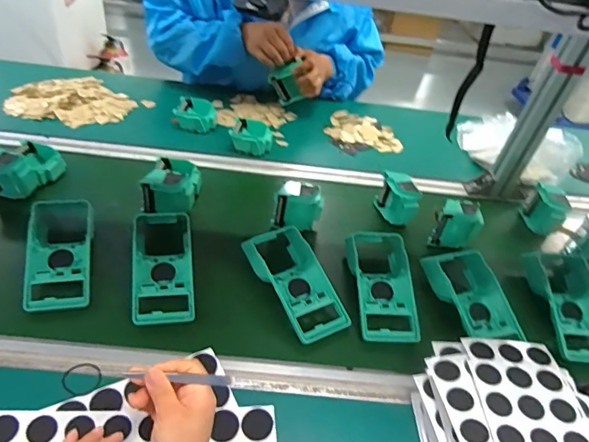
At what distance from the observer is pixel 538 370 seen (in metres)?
0.57

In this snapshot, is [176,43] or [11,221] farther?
[176,43]

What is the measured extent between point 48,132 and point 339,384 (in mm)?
731

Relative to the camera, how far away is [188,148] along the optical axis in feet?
3.01

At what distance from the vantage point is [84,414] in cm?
46.9

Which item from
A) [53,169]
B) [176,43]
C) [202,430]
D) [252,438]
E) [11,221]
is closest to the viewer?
[202,430]

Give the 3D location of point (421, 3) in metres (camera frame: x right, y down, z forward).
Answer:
(0.080, -0.136, 0.302)

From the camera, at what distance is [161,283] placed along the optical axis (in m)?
0.63

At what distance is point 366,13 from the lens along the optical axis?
1112 millimetres

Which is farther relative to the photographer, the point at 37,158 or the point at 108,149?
the point at 108,149

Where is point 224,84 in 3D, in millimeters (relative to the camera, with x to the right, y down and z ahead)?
(-173, -330, 1125)

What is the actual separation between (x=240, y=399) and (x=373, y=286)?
269mm

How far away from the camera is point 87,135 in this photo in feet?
2.95

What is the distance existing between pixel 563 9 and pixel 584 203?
31.38 inches

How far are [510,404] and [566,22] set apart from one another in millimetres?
404

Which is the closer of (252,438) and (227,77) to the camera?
(252,438)

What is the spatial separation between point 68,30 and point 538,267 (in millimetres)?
2048

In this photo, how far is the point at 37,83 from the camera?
995 mm

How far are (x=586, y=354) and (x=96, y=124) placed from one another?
0.94m

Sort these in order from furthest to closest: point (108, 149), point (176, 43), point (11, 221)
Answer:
point (176, 43)
point (108, 149)
point (11, 221)

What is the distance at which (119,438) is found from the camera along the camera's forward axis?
1.481ft

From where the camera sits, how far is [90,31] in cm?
198.8

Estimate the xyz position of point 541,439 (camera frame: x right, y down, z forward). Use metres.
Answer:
(0.264, 0.235, 0.496)
